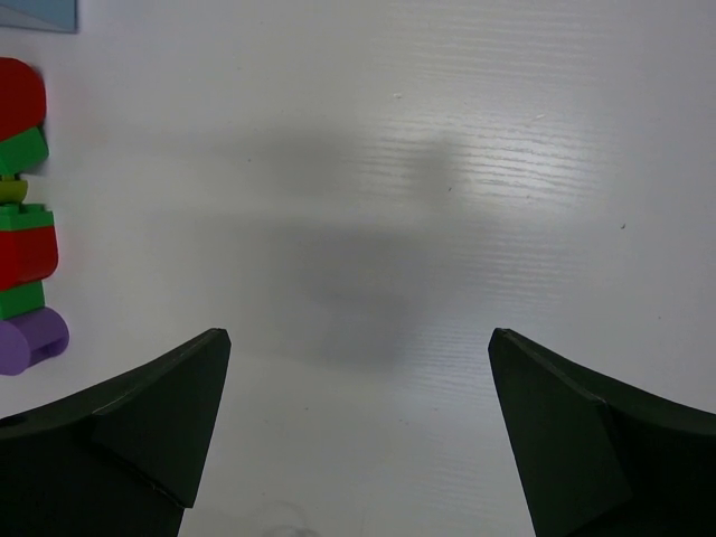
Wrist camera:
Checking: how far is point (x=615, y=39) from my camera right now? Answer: approximately 21.7 cm
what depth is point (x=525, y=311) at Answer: approximately 25.5 cm
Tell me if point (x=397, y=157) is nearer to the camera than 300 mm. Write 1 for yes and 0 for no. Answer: 1
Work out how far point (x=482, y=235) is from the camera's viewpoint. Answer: approximately 24.8 cm
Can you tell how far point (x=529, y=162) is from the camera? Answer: approximately 23.6 cm
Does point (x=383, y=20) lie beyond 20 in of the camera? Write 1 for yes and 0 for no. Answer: 0
